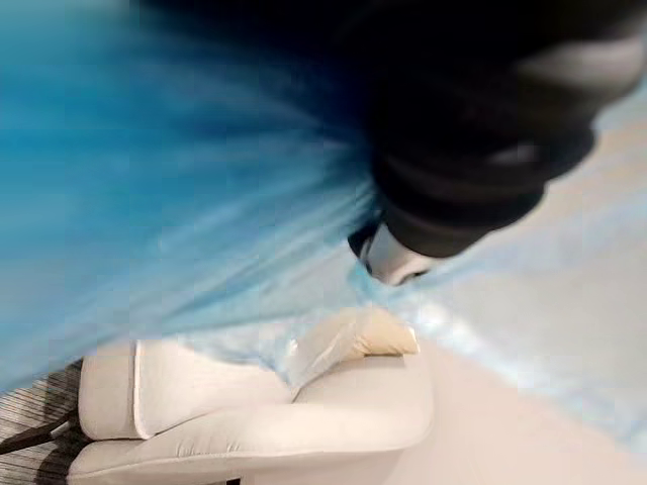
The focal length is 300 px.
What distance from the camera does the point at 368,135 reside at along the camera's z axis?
0.063 m

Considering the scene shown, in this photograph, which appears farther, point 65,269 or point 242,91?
point 65,269

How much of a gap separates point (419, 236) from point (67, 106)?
8.5 centimetres

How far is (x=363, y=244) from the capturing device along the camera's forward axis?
0.297ft

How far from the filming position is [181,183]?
8.1 centimetres

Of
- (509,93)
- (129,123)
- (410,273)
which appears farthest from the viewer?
(410,273)

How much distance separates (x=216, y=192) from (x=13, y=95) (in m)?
0.046

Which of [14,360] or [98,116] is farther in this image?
[14,360]

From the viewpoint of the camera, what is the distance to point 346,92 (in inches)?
2.63

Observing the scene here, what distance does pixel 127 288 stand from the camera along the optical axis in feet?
0.353

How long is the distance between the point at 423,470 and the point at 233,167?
1025 millimetres

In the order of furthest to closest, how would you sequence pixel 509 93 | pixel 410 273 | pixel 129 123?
pixel 410 273 > pixel 129 123 > pixel 509 93

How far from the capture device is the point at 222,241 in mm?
100

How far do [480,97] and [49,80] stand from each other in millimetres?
86

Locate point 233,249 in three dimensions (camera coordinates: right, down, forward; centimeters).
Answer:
(-3.4, -0.1, 10.4)

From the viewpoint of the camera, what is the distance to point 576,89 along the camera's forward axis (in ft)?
0.147

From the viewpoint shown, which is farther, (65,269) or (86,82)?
(65,269)

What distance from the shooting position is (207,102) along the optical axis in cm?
5.9

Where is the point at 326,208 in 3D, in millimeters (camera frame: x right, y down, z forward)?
(-2, -11, 79)

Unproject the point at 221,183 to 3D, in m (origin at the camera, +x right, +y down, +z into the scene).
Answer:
(-0.029, -0.018, 0.080)

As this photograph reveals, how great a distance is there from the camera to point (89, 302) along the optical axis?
10.5 cm

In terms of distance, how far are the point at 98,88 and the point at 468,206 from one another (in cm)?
8.0

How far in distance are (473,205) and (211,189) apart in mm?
65
